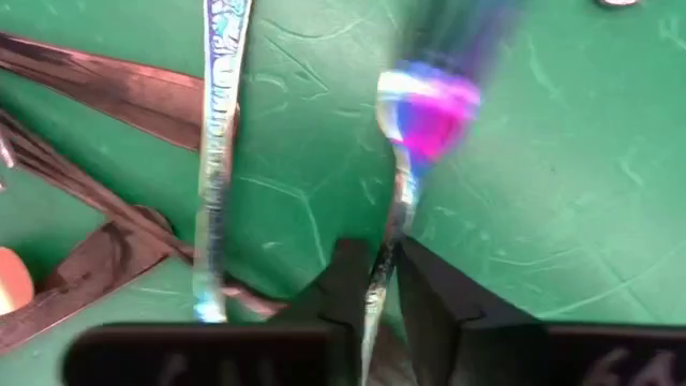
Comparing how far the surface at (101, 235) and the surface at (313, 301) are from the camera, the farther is the surface at (101, 235).
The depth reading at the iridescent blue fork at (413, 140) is 9.2 centimetres.
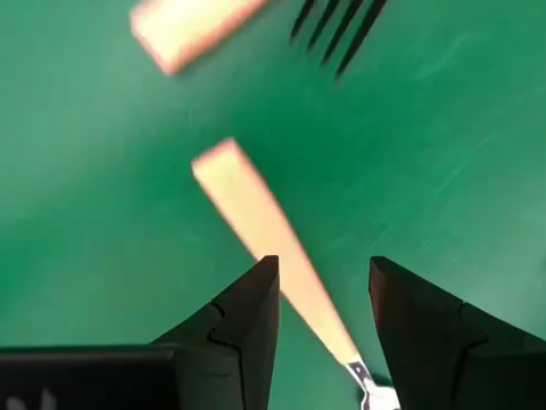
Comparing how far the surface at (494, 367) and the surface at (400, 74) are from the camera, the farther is the surface at (400, 74).
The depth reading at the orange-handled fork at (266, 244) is 15.8 centimetres.
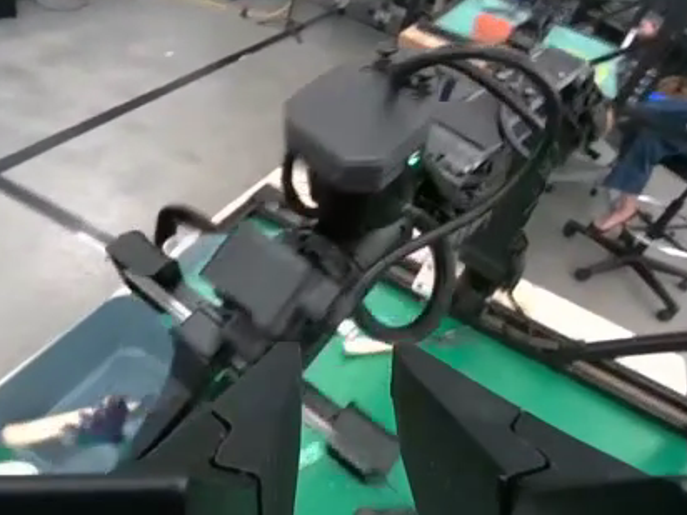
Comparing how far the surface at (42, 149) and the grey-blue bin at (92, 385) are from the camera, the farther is the surface at (42, 149).
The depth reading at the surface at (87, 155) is 225.8 centimetres.
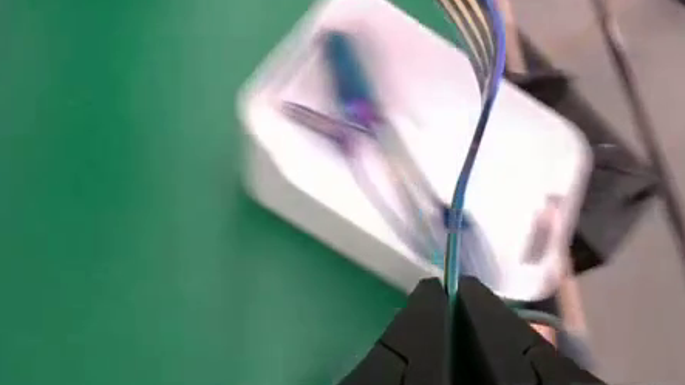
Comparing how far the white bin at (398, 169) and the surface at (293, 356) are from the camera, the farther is the white bin at (398, 169).
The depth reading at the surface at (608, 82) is 185.9 centimetres.
